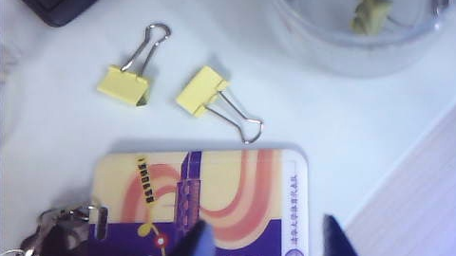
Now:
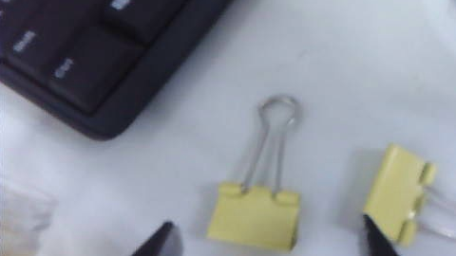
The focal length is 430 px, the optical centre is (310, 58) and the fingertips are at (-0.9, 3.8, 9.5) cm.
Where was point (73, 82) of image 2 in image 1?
out of view
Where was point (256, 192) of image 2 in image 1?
[128, 74]
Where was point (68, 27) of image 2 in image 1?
out of view
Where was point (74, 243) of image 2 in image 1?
[30, 79]
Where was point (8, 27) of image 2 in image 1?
out of view
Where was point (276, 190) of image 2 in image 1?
[139, 74]
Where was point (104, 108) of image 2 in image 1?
[57, 9]
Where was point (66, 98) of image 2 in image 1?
out of view
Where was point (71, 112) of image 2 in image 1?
[38, 7]
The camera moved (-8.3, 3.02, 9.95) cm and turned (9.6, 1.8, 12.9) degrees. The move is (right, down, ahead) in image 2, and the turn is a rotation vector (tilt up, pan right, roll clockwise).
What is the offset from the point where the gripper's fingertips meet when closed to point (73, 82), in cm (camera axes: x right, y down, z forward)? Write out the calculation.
Match in image 1: out of view, so can't triangulate
Depth ≈ 14.1 cm
Right of the camera = (x − centre x) × depth ÷ focal length = (73 − 310) × 14.1 ÷ 430 = -7.8 cm
Down from the camera = (y − centre y) × depth ÷ focal length = (82 − 58) × 14.1 ÷ 430 = 0.8 cm
Offset = (right, down, depth) − fingertips = (-7.8, 0.8, 14.1) − (-0.9, 3.8, 9.5) = (-6.9, -3.0, 4.6) cm
Between the fingers? no
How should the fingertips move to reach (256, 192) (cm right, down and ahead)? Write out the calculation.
Match in image 1: (128, 74)
Lens distortion: small
Without the rotation = (128, 74) rotated by (-9.6, -1.8, -12.9) degrees = (123, 191)
Disparity in x = 123 − 256 = -133 px
Pixels from centre = 123 − 310 = -187 px
Depth = (focal length × move right − pixels from centre × move ahead) ÷ disparity = (430 × (-8.3) − (-187) × 9.95) ÷ (-133) = (-3569 − (-1860.65)) ÷ (-133) = -1708.35 ÷ (-133) = 12.8 cm
Right of the camera = (x − centre x) × depth ÷ focal length = (256 − 310) × 12.8 ÷ 430 = -1.6 cm
Down from the camera = (y − centre y) × depth ÷ focal length = (192 − 58) × 12.8 ÷ 430 = 4.0 cm
Offset = (right, down, depth) − fingertips = (-1.6, 4.0, 12.8) − (-0.9, 3.8, 9.5) = (-0.7, 0.2, 3.3) cm
Between the fingers? no
